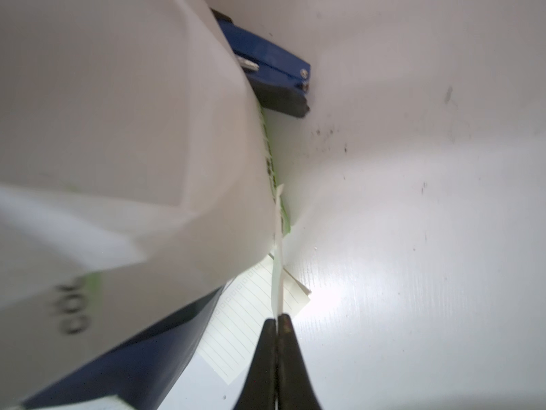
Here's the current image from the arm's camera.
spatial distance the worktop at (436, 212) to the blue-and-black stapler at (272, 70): 19.3cm.
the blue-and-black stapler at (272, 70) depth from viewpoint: 21.3cm.
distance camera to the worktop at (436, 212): 20.9cm.
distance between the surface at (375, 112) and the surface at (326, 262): 14.0cm.
